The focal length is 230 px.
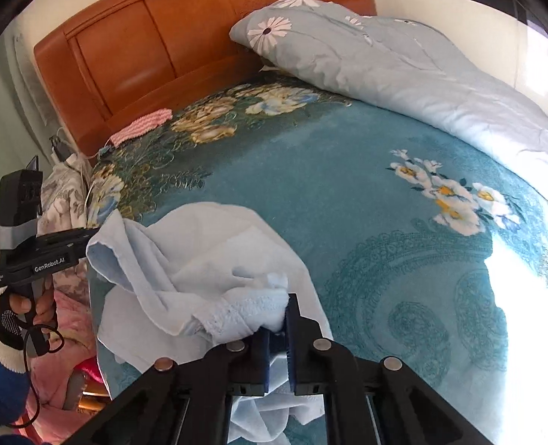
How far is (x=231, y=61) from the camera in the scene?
0.727m

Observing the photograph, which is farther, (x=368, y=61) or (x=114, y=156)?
(x=114, y=156)

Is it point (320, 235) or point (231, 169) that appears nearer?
point (320, 235)

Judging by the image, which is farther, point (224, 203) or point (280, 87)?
point (280, 87)

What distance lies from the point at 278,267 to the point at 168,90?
82.7 centimetres

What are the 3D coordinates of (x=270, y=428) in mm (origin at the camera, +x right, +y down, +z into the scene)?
(-2, 115, 90)

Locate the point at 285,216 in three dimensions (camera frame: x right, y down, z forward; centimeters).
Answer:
(1.3, -0.7, 27.8)

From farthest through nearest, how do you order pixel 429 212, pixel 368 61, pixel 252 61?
pixel 252 61 → pixel 368 61 → pixel 429 212

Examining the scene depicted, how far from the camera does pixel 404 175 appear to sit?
0.958 ft

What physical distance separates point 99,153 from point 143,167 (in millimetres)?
317

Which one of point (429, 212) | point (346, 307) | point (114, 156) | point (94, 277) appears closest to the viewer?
point (346, 307)

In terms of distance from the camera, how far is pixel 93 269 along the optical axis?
29.3 centimetres

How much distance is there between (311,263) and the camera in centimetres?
22.9

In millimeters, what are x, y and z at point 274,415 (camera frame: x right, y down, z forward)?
(0, 107, 94)

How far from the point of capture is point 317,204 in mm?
283

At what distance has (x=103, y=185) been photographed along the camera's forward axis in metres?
0.466

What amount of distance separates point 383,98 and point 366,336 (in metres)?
0.481

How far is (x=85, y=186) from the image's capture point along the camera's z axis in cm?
44.6

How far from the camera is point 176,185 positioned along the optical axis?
1.249ft

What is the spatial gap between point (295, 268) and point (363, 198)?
0.577ft

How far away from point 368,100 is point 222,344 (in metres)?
0.561

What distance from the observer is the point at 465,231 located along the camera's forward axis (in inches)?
8.16

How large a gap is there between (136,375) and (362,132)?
0.501 metres
